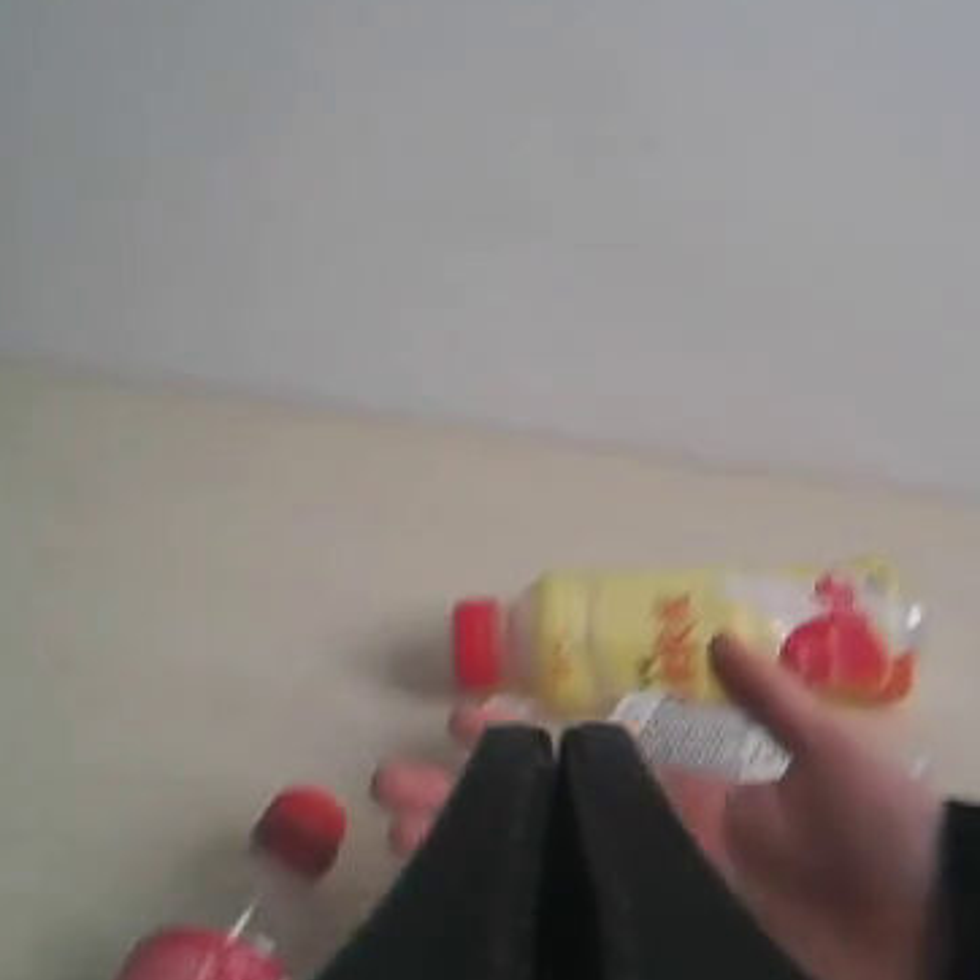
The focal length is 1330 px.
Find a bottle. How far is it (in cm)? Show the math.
Location: (586, 640)
Edges: (453, 648), (921, 631)
Size in the image = √((921 - 453)² + (648 - 631)²) = 468 px
Actual size ≈ 19.8 cm
Depth = focal length × actual size / size in the image = 1330 × 19.8 / 468 = 56.3 cm
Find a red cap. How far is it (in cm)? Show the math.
Location: (301, 827)
Edges: (283, 864), (321, 792)
Size in the image = √((321 - 283)² + (864 - 792)²) = 81 px
Actual size ≈ 2.8 cm
Depth = focal length × actual size / size in the image = 1330 × 2.8 / 81 = 46.0 cm
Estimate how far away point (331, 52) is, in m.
0.742
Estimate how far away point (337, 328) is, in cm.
83.9
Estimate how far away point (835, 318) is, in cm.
71.1
